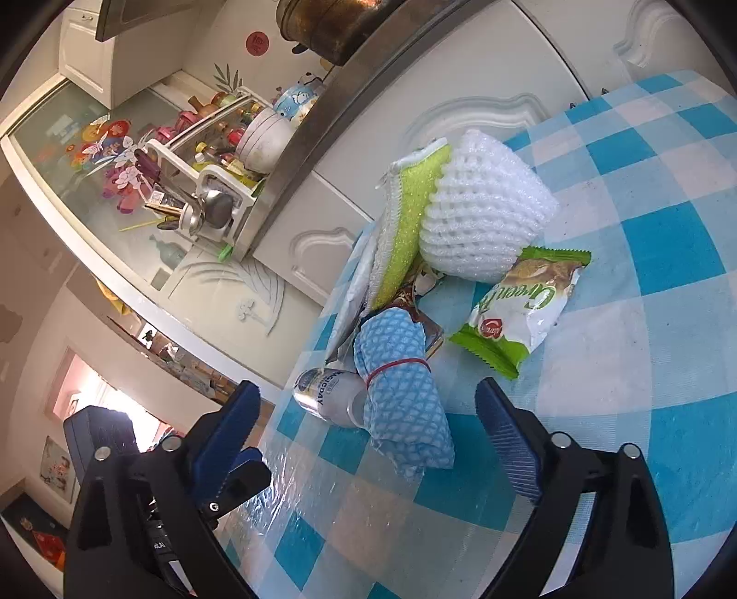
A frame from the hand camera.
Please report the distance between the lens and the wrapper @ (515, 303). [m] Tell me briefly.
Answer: From the viewpoint of this photo, the wrapper @ (515, 303) is 0.129 metres away.
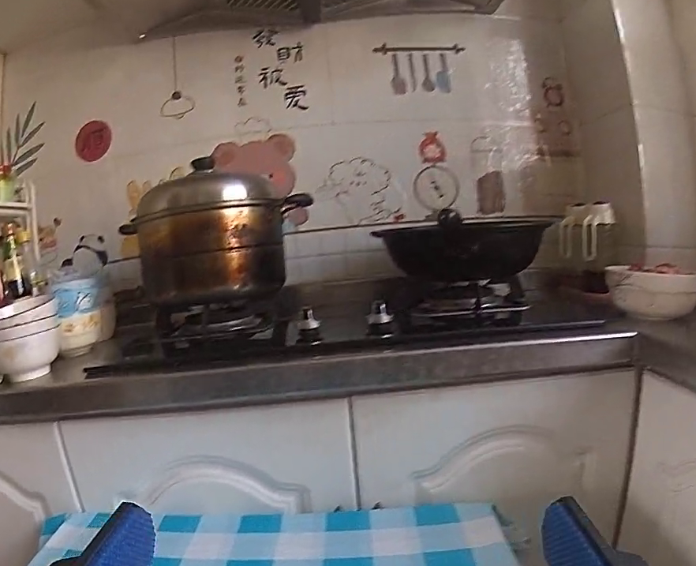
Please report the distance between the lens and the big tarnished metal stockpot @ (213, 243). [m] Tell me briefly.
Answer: From the viewpoint of this photo, the big tarnished metal stockpot @ (213, 243) is 0.727 metres away.
